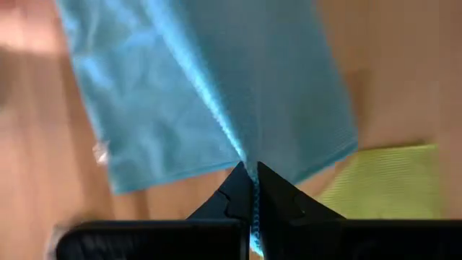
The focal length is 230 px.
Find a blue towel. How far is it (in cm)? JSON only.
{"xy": [254, 102], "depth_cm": 19.3}
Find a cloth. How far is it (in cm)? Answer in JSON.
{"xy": [385, 187], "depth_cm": 18.5}
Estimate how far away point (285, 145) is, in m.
0.193
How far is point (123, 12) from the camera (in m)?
0.218
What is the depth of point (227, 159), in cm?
21.4
